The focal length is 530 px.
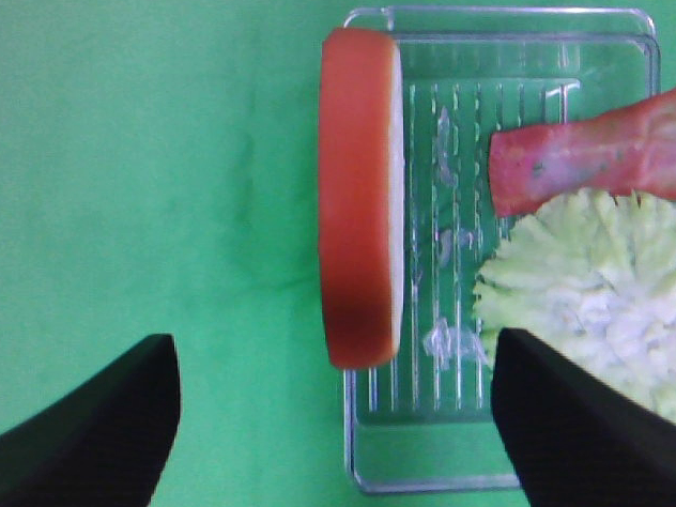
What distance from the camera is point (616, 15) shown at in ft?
0.726

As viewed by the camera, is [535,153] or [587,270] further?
[535,153]

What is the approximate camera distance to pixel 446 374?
275 millimetres

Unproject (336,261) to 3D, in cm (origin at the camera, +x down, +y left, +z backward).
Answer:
(0.2, 0.0, -13.0)

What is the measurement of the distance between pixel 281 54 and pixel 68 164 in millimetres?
116

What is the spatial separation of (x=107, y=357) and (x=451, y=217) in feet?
0.606

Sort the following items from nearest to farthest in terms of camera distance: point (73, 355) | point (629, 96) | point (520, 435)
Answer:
point (520, 435)
point (629, 96)
point (73, 355)

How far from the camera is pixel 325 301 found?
134mm

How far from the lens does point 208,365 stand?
0.267 metres

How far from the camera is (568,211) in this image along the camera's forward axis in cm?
25.1

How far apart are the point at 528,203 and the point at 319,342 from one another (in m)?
0.127

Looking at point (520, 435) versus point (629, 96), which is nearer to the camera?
point (520, 435)

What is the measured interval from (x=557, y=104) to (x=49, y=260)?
0.864 feet

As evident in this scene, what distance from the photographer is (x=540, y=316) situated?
25.8cm

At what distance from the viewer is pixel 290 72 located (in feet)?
0.845

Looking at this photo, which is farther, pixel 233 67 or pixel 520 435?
pixel 233 67

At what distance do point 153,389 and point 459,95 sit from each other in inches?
8.47

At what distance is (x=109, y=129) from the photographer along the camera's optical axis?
0.254 metres

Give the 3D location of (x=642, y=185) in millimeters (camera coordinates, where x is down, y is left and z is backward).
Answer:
(-29, -130, -228)

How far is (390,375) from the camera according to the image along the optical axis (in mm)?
274

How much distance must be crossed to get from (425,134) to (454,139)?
0.049ft

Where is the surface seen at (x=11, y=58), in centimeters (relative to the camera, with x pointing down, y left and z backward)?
(-9.2, 15.5, -24.7)

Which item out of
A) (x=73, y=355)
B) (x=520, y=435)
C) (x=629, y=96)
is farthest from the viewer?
(x=73, y=355)
